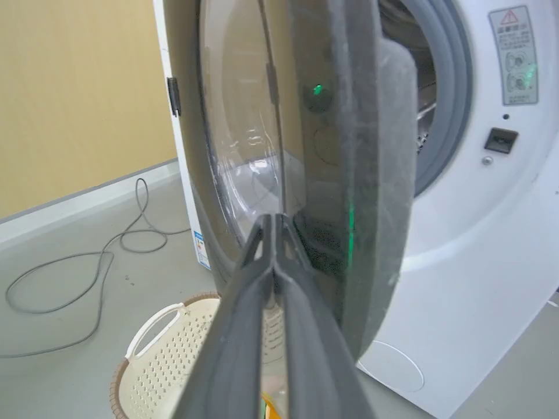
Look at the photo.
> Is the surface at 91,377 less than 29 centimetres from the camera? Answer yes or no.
No.
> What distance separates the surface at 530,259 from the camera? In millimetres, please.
About 290 millimetres.
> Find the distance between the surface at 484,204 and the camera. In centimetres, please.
It's 30.8 centimetres away.
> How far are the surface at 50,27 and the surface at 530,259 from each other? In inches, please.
They're about 45.9 inches apart.
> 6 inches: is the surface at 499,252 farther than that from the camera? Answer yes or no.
Yes.
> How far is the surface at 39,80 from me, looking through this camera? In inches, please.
It's about 30.7 inches away.
